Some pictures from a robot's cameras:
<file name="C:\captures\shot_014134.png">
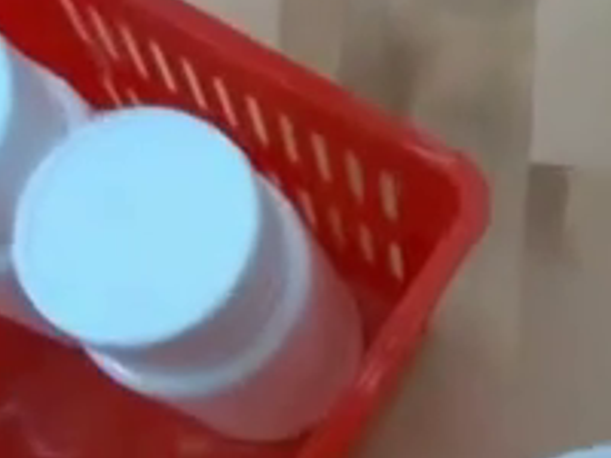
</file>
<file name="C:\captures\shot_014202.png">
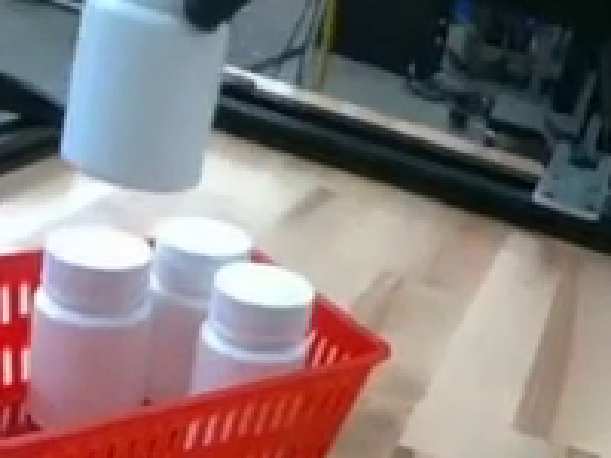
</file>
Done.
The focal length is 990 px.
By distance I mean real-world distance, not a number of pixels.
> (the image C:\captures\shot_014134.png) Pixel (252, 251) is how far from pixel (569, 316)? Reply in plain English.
Pixel (569, 316) and pixel (252, 251) are 0.086 m apart.
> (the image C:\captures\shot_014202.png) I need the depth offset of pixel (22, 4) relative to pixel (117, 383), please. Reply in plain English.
Pixel (22, 4) is farther from the camera than pixel (117, 383) by 4.042 m.
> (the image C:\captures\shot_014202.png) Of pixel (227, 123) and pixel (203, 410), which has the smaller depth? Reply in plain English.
Looking at pixel (227, 123) and pixel (203, 410), the camera sits closer to pixel (203, 410).
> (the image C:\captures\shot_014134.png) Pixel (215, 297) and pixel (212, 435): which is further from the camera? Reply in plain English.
From the camera's viewpoint, the farther of pixel (215, 297) and pixel (212, 435) is pixel (212, 435).
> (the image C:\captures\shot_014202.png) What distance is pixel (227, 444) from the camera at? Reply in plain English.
The range from the camera to pixel (227, 444) is 0.342 m.
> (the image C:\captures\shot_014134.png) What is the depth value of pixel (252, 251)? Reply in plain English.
The camera is separated from pixel (252, 251) by 0.142 m.
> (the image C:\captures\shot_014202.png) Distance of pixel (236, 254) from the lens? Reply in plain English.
The camera is separated from pixel (236, 254) by 0.383 m.
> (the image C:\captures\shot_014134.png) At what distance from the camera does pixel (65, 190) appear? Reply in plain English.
Pixel (65, 190) lies at roughly 0.151 m from the camera.
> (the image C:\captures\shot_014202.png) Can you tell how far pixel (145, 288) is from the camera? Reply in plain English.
Along the camera's viewing axis, pixel (145, 288) is 0.366 m out.
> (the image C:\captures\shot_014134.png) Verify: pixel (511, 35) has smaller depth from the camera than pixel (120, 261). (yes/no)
No.
